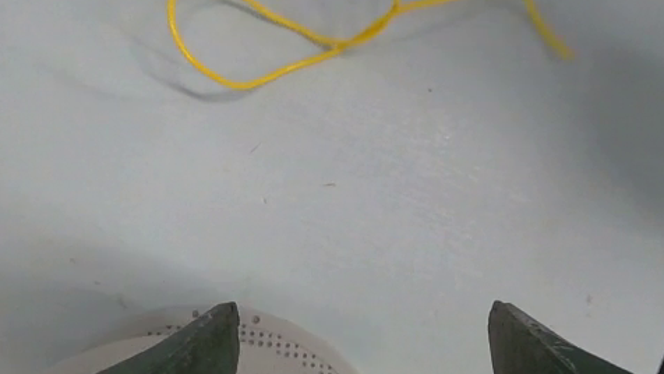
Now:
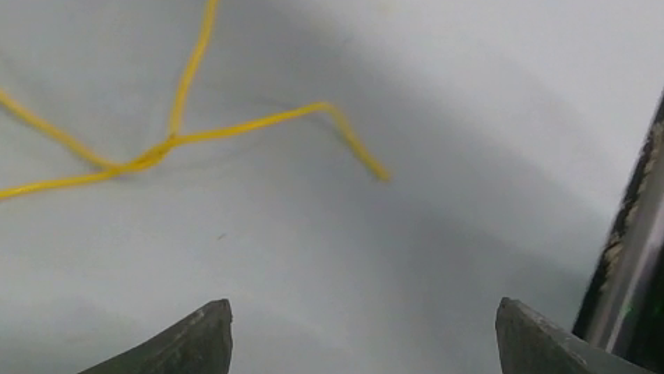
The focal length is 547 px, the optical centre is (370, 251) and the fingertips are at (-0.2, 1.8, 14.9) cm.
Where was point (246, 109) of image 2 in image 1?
out of view
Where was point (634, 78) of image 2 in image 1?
out of view
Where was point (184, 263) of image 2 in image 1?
[405, 119]
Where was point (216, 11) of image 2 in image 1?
out of view
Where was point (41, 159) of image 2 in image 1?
[286, 47]
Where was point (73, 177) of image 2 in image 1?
[311, 58]
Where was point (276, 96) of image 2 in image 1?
out of view
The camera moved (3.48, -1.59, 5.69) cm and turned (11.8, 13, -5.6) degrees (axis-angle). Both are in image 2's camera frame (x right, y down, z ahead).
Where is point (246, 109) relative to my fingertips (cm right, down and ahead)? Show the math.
Match in image 1: out of view, so can't triangulate
Estimated depth: about 24.4 cm
Right of the camera = (x - centre x) * depth / focal length = (246 - 370) * 24.4 / 547 = -5.5 cm
Down from the camera = (y - centre y) * depth / focal length = (109 - 251) * 24.4 / 547 = -6.3 cm
From the fingertips = (right, down, depth) - fingertips = (-5.5, -6.3, 24.4) - (-0.2, 1.8, 14.9) = (-5.3, -8.1, 9.5) cm
Between the fingers? no
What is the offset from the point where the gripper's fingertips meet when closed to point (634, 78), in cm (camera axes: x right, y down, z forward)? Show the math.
Match in image 1: out of view, so can't triangulate
Estimated depth: about 32.1 cm
Right of the camera = (x - centre x) * depth / focal length = (634 - 370) * 32.1 / 547 = 15.5 cm
Down from the camera = (y - centre y) * depth / focal length = (78 - 251) * 32.1 / 547 = -10.2 cm
From the fingertips = (right, down, depth) - fingertips = (15.5, -10.2, 32.1) - (-0.2, 1.8, 14.9) = (15.7, -12.0, 17.2) cm
Between the fingers? no
